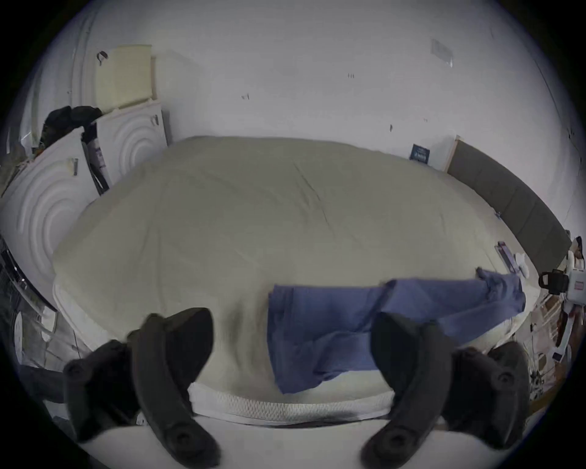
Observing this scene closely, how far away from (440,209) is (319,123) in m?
0.87

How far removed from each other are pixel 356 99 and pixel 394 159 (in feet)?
1.49

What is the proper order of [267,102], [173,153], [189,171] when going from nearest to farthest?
[189,171]
[173,153]
[267,102]

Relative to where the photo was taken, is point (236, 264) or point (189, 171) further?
point (189, 171)

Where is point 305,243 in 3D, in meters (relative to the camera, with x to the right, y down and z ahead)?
(0.023, 0.015, 0.314)

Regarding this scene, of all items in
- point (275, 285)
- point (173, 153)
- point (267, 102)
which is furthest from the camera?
point (267, 102)

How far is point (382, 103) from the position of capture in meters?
0.81

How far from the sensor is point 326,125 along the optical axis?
38.00 inches

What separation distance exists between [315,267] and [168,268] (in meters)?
0.26

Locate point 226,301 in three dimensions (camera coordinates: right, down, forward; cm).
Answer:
(-9.6, 9.5, 22.6)

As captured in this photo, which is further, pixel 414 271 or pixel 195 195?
pixel 195 195

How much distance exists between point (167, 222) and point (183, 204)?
7.1 centimetres

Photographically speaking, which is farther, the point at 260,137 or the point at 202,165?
the point at 260,137

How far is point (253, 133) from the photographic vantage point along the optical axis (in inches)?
40.14

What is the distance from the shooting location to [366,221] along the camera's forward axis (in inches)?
14.76

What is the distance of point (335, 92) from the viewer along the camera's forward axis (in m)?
0.81

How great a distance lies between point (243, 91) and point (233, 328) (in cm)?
122.9

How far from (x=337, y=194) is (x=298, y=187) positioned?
4.16 inches

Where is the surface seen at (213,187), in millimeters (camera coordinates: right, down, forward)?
(-222, -133, 440)

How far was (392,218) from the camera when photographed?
39.6 cm

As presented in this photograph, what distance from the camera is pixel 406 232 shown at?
36.1 cm

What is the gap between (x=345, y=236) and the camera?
33.6 centimetres

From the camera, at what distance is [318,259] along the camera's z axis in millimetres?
291
